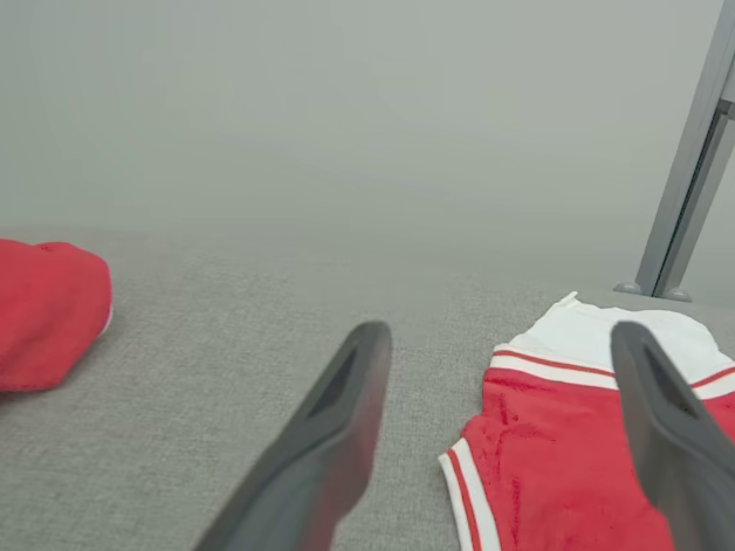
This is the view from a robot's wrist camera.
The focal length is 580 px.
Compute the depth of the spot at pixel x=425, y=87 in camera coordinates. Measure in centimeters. Its depth is about 65.8 cm.
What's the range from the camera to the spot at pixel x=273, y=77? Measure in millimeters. The camera is 695 mm from the spot at pixel x=273, y=77.
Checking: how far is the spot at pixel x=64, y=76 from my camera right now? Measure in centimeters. I'd say 74.8 cm.
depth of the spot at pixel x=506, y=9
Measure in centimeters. Depth: 60.3 cm.
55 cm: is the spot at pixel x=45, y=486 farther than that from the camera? no
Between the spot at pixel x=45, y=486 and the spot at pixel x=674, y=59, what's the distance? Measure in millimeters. I'd say 650 mm.
